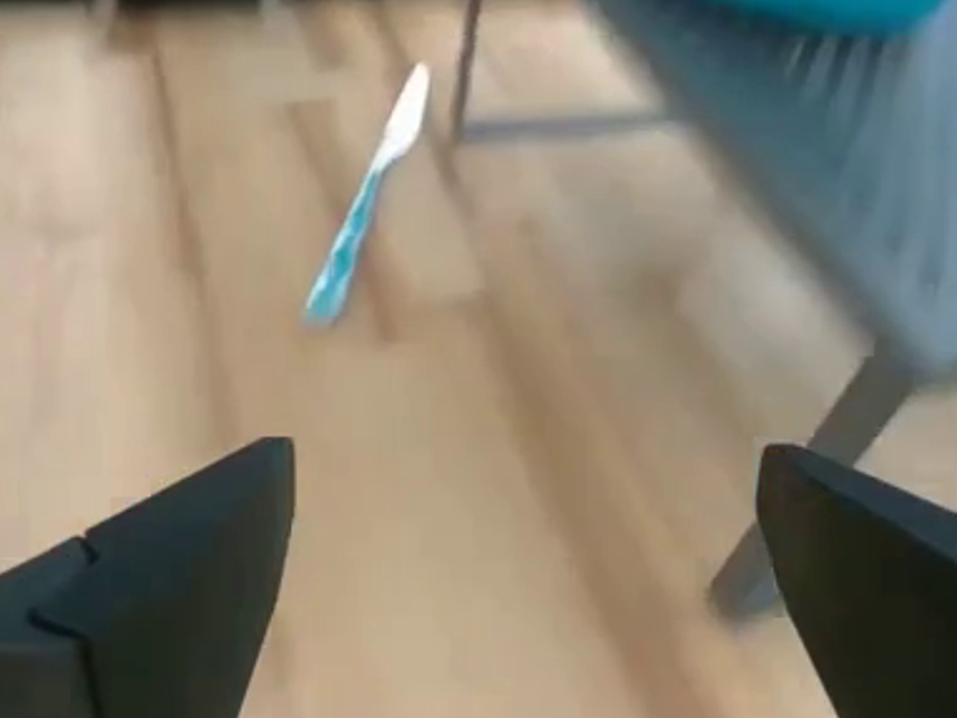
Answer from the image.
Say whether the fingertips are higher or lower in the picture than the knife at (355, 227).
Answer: lower
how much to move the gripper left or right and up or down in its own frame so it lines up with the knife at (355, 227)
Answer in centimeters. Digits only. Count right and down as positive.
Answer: (-6.8, 4.1)
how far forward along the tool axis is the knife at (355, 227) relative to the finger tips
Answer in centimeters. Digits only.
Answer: 31.5
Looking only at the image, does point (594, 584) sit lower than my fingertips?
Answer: yes
